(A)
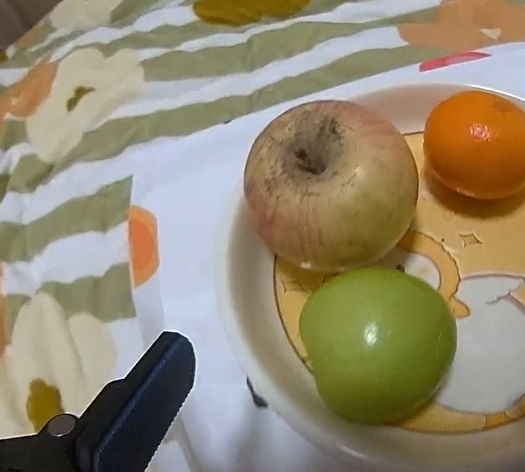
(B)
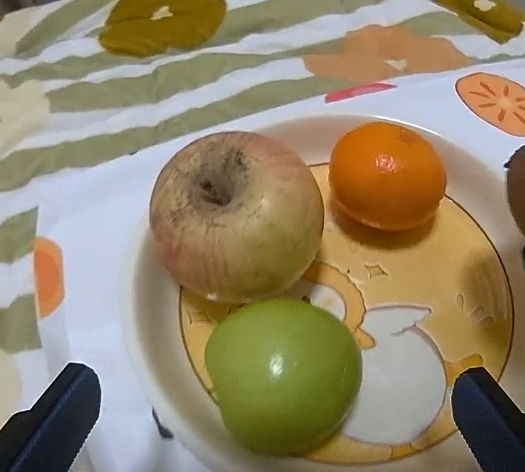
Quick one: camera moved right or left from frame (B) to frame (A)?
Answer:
left
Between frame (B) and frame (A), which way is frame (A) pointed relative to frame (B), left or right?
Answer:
left
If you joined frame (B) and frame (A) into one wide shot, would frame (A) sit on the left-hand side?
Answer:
yes
